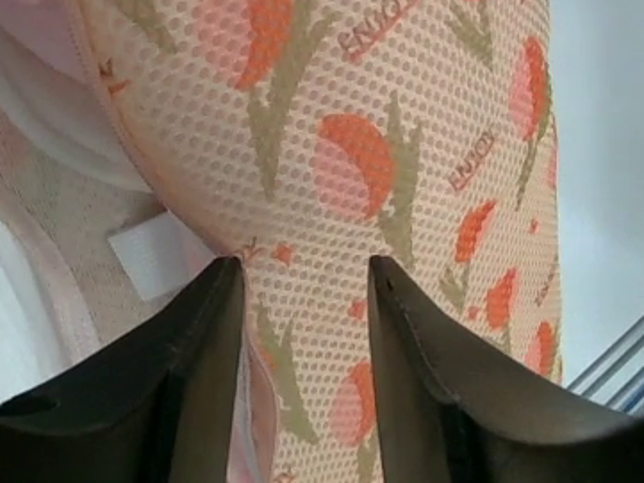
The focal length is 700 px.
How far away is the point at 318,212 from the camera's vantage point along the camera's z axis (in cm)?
16.5

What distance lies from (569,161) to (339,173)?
19.7 cm

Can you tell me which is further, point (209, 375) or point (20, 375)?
point (20, 375)

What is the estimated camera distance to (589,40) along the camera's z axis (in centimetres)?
29.8

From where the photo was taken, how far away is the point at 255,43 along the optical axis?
0.456 feet

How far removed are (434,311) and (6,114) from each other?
11.3 centimetres

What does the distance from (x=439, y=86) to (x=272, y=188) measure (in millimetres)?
51

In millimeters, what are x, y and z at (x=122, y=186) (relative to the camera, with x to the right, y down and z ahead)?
(-55, -15, 188)

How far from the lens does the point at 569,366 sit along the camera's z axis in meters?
0.405

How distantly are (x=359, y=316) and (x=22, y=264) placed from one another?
0.091 m

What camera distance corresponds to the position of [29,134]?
166mm

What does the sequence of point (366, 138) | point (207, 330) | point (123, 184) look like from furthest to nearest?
point (123, 184), point (366, 138), point (207, 330)

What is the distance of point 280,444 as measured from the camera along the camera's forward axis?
0.621 feet

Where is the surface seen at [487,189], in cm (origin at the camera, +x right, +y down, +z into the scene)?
(4.8, -1.5, 20.2)

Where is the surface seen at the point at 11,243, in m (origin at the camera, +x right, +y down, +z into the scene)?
(-0.081, 0.000, 0.179)

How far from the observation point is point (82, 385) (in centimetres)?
8.1

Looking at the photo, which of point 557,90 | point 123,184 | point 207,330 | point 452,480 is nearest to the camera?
point 452,480

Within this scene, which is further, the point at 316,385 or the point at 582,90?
the point at 582,90

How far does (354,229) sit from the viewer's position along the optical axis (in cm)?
17.4

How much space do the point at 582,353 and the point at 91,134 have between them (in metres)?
0.327

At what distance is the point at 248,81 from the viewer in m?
0.142

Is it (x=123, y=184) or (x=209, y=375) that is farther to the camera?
(x=123, y=184)

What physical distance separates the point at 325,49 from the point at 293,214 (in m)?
0.038
